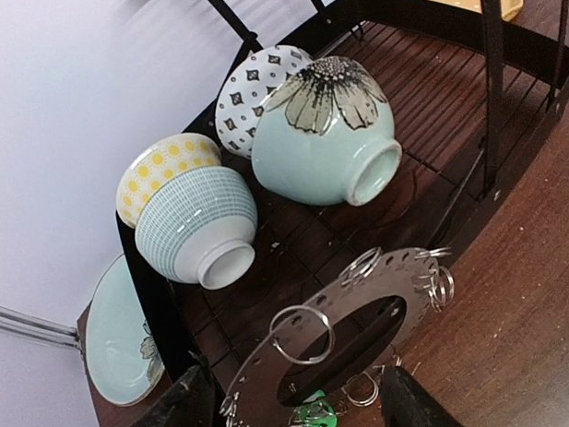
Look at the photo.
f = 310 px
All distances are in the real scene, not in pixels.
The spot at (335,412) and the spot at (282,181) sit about 17 centimeters from each other.
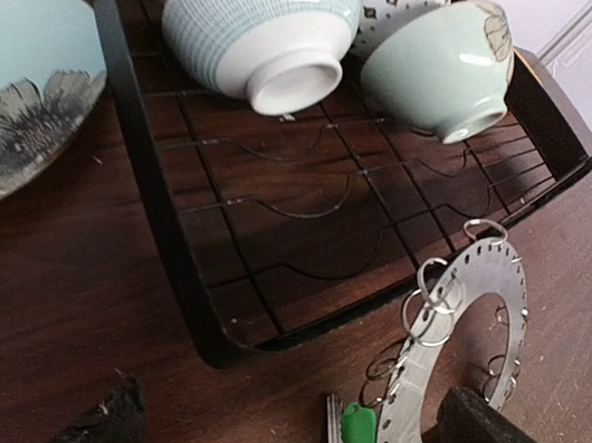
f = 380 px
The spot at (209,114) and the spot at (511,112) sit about 34 centimeters from each other.
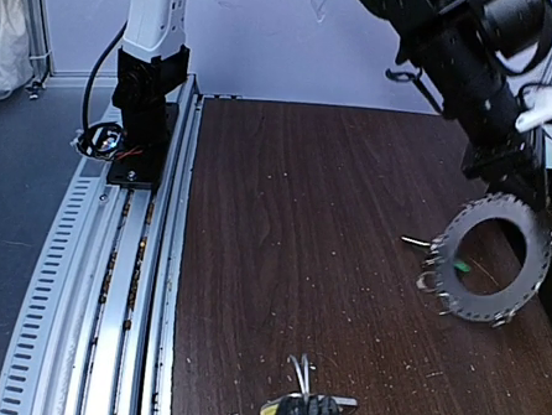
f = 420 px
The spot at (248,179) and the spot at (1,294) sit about 33 centimeters from each other.
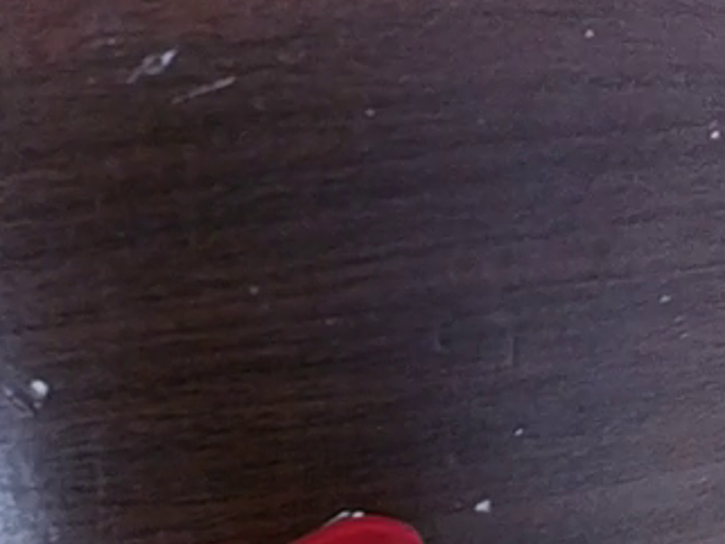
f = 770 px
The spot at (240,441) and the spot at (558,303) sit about 5 centimeters from each other.
